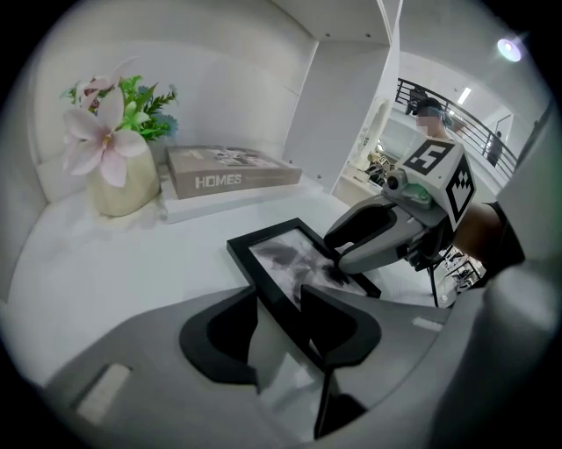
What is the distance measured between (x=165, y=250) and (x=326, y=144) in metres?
0.454

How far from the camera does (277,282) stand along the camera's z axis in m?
0.116

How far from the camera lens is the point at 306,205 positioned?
11.31 inches

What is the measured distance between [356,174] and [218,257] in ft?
3.820

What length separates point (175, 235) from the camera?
13.1 cm

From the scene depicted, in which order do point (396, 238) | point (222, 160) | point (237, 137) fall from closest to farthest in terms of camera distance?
point (396, 238) → point (222, 160) → point (237, 137)

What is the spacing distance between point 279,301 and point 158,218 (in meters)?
0.179

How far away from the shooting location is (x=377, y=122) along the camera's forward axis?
3.439 ft

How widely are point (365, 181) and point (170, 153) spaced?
4.064 ft

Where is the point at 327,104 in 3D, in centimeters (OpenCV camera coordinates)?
(14.3, -36.1, 31.0)

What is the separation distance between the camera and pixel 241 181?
21.4cm

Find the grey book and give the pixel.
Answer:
(234, 171)

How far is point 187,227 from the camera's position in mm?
146

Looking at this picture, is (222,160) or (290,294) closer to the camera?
(290,294)

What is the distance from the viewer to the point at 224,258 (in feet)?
0.438

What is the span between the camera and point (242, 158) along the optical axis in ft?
0.828

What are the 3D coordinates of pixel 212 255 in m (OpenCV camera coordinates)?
(-0.073, 0.035, 0.131)
